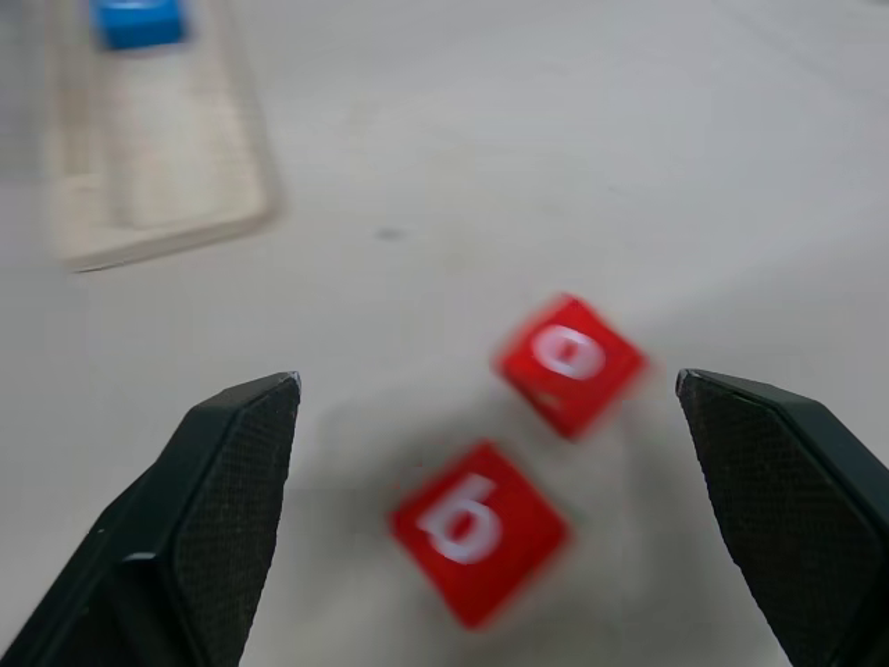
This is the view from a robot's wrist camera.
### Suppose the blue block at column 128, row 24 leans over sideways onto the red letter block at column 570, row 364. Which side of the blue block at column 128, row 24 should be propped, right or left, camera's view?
right

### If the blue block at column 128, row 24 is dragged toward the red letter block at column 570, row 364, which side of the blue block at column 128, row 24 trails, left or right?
left

